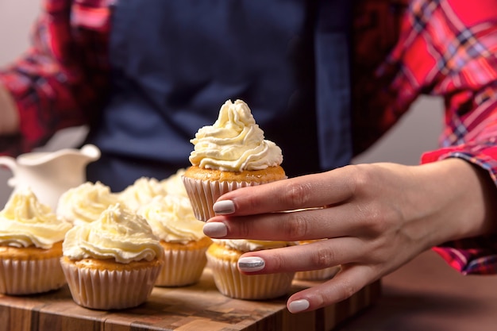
Q: How far is the cupcake paper liner seen at (109, 286) away from pixel (439, 39)? Measure in cm.
A: 40.1 cm
Q: which one closer to camera, the cupcake paper liner seen at (109, 286) or pixel (439, 39)?
A: The cupcake paper liner seen at (109, 286)
Q: How far back from the lens is pixel (480, 22)? Measure in cm.
A: 86.0 cm
Q: The cupcake seen at (229, 159) is how far from the white frosting swirl seen at (113, 238)? Measure in cm.
A: 9.9 cm
Q: Determine whether the white frosting swirl seen at (113, 238) is located at a distance greater than 100 cm from the camera. Write 1 for yes and 0 for no.
A: 0
Q: Guess how far the cupcake seen at (229, 159) is from the lens. Measure in cm.
A: 67.2 cm
Q: How much depth separates pixel (231, 270) from pixel (491, 28)? Measure in cm.
A: 14.4 cm
